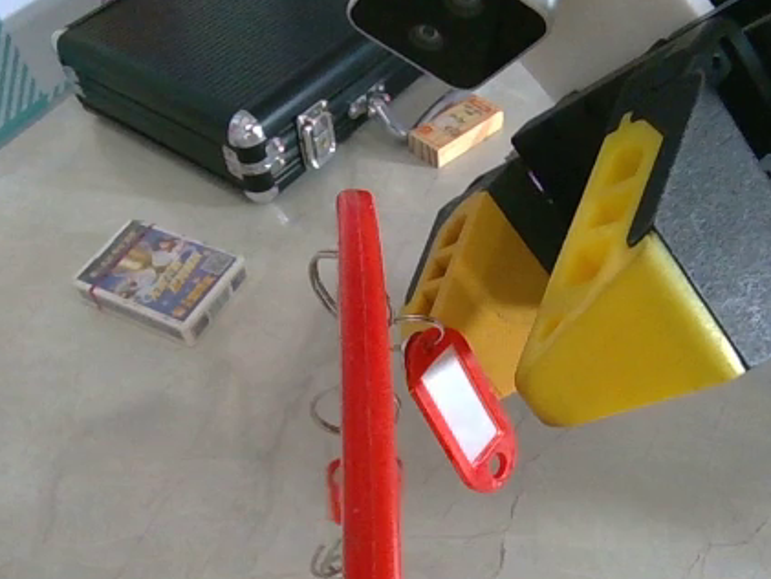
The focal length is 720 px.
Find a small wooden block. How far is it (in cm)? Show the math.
Location: (471, 120)
Opposite edges: (418, 154), (496, 105)
Apparent span = sqrt((496 - 418)**2 + (154 - 105)**2) = 92 px
Real span ~ 6.4 cm
Distance = focal length * real span / apparent span = 720 * 6.4 / 92 = 50.1 cm
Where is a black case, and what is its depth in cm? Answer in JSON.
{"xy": [229, 59], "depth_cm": 45.1}
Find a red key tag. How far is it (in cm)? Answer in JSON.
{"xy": [455, 394], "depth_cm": 18.4}
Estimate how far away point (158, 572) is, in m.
0.33
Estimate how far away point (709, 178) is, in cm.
13.3
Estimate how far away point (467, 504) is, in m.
0.33
